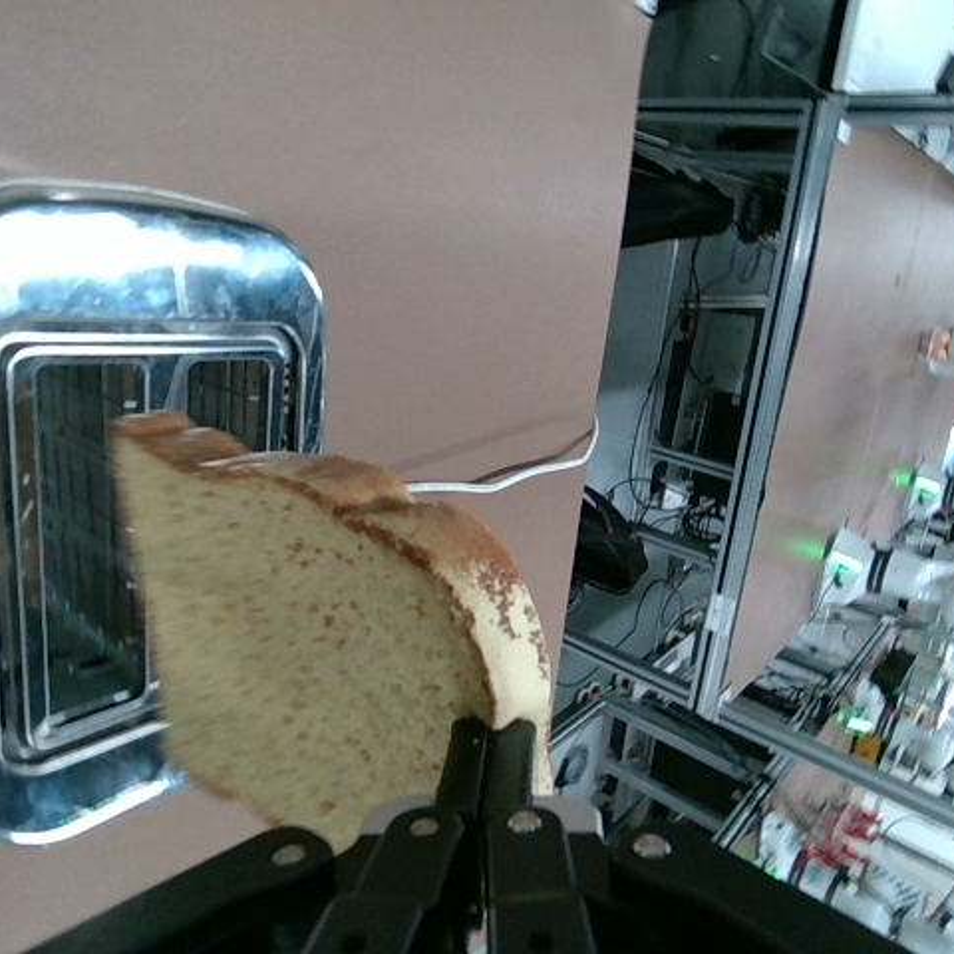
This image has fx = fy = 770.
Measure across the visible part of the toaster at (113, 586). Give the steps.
Physical size ≈ 24.5 cm
Edge pixels: (113, 187), (113, 815)
Size in pixels = 815 - 187 = 628 px
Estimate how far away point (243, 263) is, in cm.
29.1
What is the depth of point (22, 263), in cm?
23.6
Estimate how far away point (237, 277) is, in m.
0.290
